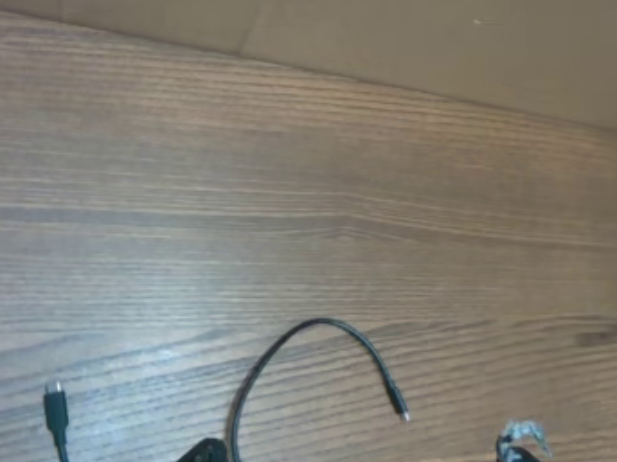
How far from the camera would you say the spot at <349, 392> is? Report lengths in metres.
0.479 m.
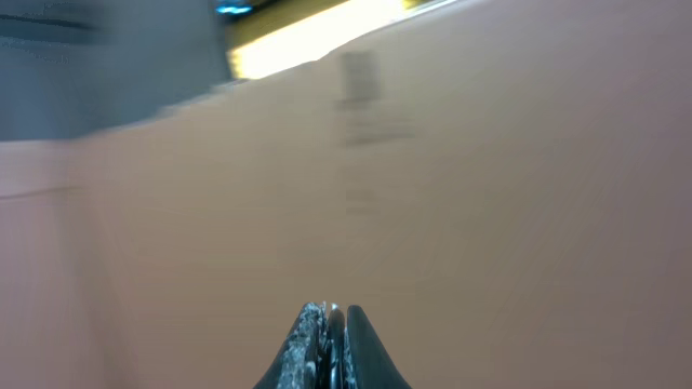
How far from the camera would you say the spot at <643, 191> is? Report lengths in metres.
0.359 m.
